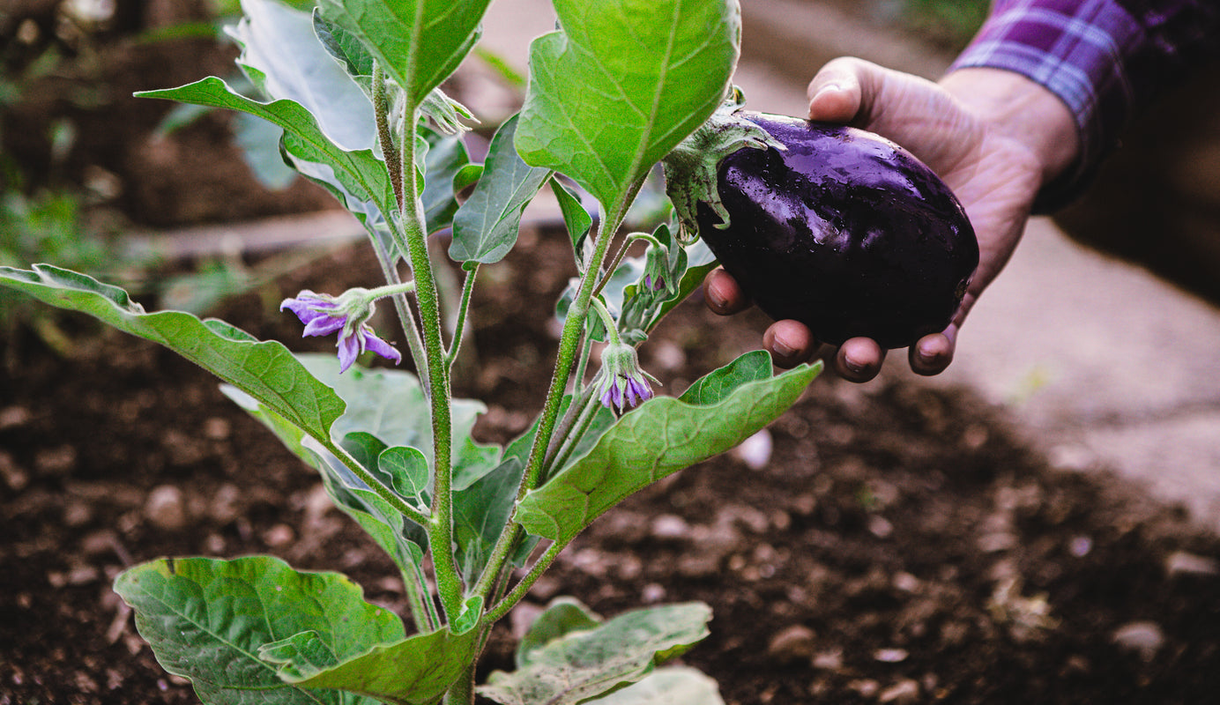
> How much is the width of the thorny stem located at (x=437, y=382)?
0.8 cm
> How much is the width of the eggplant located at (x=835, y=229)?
8.8 cm
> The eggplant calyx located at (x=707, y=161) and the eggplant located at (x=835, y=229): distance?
6.4 cm
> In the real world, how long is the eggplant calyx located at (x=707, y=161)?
6.7 cm
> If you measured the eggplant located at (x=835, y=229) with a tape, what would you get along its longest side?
13.8 cm
